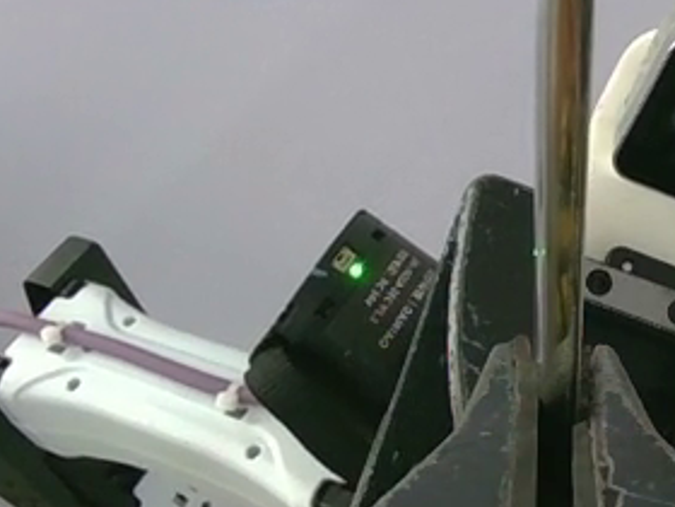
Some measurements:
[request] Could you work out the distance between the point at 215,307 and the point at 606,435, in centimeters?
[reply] 82.2 cm.
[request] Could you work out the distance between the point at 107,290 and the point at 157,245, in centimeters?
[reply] 40.5 cm.
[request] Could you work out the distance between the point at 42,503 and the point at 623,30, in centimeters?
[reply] 57.3 cm.
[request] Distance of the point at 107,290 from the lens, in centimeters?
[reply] 49.2 cm.
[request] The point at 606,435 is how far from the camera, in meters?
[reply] 0.102 m.
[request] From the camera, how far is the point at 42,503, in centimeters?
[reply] 51.8 cm.
